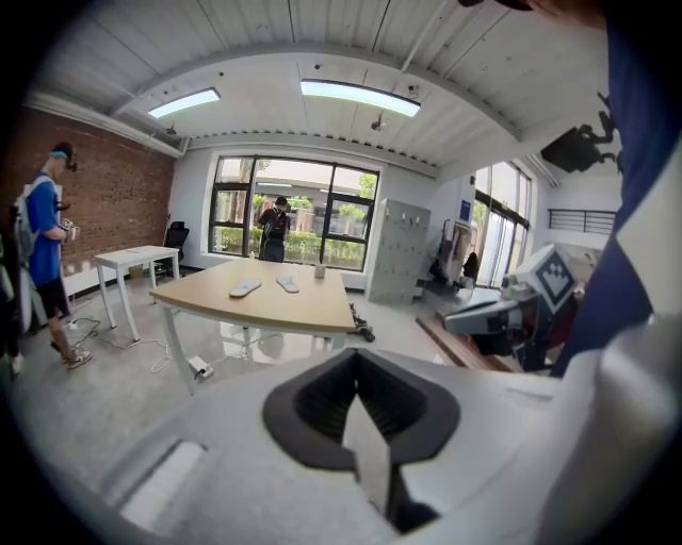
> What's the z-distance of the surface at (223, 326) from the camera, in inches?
54.1 in
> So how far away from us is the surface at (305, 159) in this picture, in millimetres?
2722 mm
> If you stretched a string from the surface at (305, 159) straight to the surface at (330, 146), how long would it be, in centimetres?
63.9 cm
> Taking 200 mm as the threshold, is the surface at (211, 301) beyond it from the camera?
yes
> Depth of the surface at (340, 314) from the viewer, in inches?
26.4 in
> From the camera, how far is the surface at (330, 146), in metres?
2.370 m
